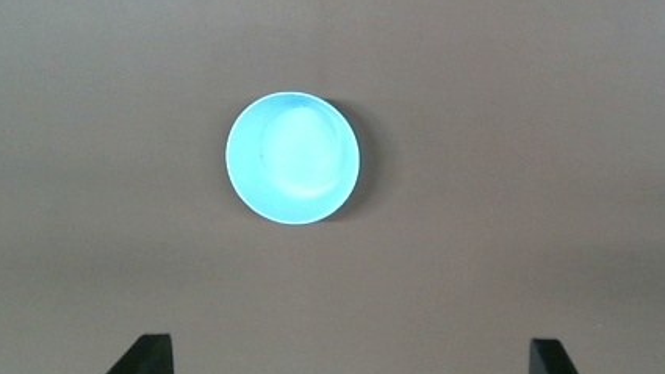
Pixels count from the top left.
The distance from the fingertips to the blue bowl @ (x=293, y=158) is 420 millimeters.
